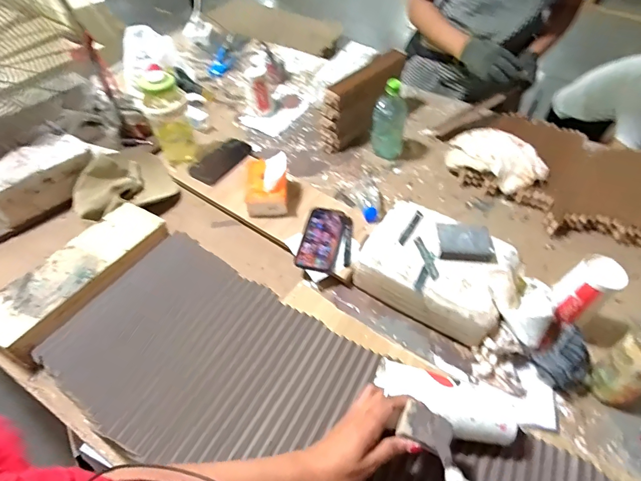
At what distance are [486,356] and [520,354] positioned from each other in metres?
0.056

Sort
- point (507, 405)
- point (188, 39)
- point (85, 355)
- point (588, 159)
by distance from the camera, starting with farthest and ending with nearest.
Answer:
point (188, 39) → point (588, 159) → point (85, 355) → point (507, 405)

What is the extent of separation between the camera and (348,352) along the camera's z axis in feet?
1.968

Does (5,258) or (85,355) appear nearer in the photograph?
(85,355)

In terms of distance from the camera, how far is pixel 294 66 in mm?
1335

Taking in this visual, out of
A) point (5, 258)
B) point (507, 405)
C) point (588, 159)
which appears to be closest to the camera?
point (507, 405)

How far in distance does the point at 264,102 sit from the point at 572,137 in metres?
0.873

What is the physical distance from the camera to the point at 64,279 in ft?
2.325

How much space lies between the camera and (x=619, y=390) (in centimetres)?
62.2

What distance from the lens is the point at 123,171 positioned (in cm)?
95.7

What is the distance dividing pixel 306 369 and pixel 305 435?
9.2 cm

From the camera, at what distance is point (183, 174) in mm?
971

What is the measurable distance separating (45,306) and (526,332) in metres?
0.827

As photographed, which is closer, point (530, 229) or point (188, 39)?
point (530, 229)

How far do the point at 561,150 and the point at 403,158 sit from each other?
40.7cm

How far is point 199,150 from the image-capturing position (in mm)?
1049

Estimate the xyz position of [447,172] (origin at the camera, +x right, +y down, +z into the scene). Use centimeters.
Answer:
(34.1, -18.4, 104.1)

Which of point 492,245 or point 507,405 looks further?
point 492,245

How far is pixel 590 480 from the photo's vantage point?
49.8 cm

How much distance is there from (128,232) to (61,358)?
0.281 m

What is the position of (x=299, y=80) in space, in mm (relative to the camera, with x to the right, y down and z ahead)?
(-70, -544, 1308)

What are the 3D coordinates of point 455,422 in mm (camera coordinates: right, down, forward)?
(165, 222, 471)

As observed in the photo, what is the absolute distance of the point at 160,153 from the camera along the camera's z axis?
105.0cm
